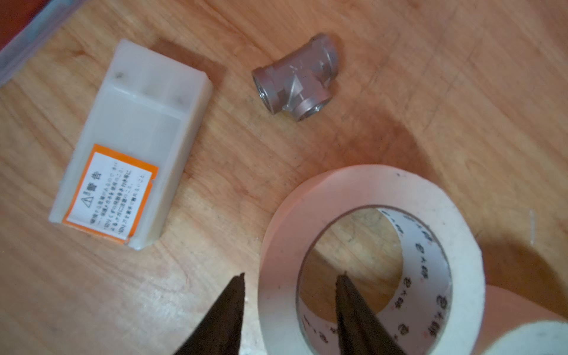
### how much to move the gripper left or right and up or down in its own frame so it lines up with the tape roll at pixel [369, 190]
The sideways and vertical offset from the gripper's axis to the tape roll at pixel [369, 190] is 4.1 centimetres to the right and 3.6 centimetres up.

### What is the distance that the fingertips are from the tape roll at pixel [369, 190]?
The Euclidean distance from the gripper fingertips to the tape roll at pixel [369, 190] is 5.9 centimetres.

